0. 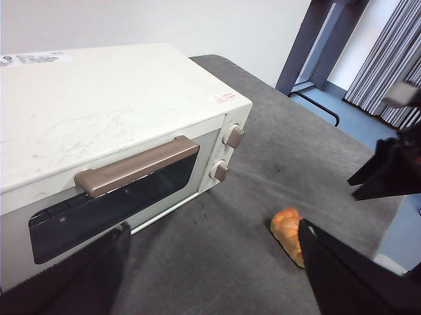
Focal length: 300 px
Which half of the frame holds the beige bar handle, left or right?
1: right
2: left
2
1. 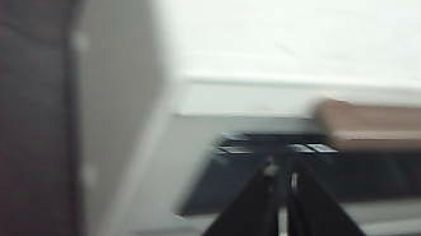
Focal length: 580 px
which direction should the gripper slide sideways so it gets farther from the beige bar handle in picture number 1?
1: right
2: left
2
